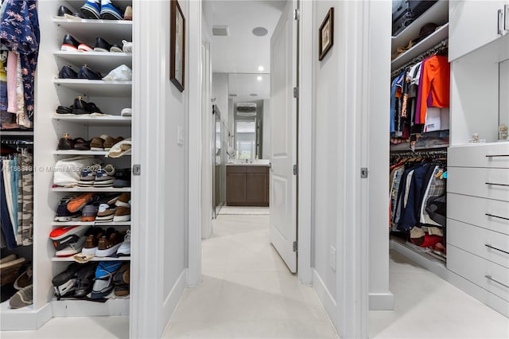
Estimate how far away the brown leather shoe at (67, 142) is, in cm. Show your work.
Edge pixels: (58, 141), (74, 141)
Actual size across the view ≈ 8.9 cm
Apparent size = 74 - 58 = 16 px
Focal length ≈ 250 px
Depth = focal length × actual size / apparent size = 250 × 8.9 / 16 = 139.1 cm
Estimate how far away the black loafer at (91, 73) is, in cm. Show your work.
Edge pixels: (77, 74), (102, 77)
Actual size across the view ≈ 14.1 cm
Apparent size = √((102 - 77)² + (77 - 74)²) = 25 px
Depth = focal length × actual size / apparent size = 250 × 14.1 / 25 = 141.0 cm
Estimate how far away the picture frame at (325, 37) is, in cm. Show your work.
Edge pixels: (333, 7), (319, 61)
Actual size across the view ≈ 33.9 cm
Apparent size = √((333 - 319)² + (61 - 7)²) = 56 px
Depth = focal length × actual size / apparent size = 250 × 33.9 / 56 = 151.3 cm
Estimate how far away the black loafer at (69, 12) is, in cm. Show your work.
Edge pixels: (57, 13), (85, 17)
Actual size across the view ≈ 15.4 cm
Apparent size = √((85 - 57)² + (17 - 13)²) = 28 px
Depth = focal length × actual size / apparent size = 250 × 15.4 / 28 = 137.5 cm
